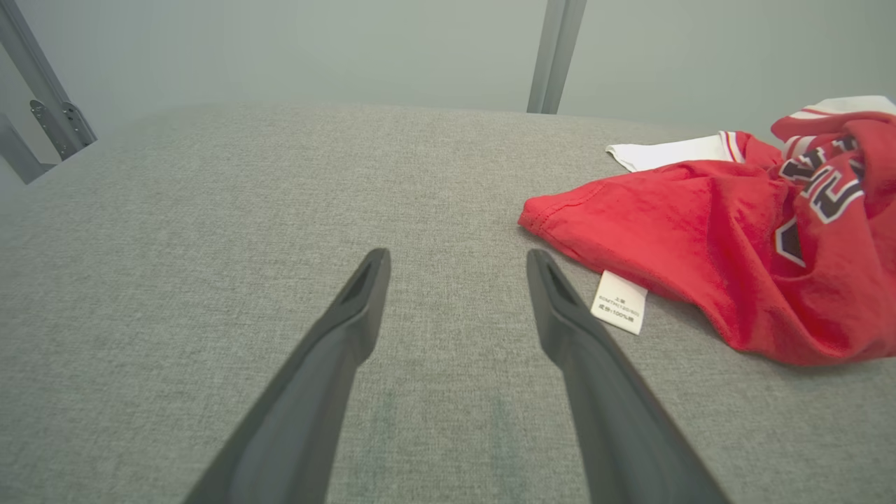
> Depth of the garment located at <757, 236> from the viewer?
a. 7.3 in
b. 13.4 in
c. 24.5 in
a. 7.3 in
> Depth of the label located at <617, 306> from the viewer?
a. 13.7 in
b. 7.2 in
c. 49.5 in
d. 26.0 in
b. 7.2 in
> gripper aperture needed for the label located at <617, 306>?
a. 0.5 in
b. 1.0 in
b. 1.0 in
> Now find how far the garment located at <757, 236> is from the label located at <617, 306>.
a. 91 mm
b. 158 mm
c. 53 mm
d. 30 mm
a. 91 mm
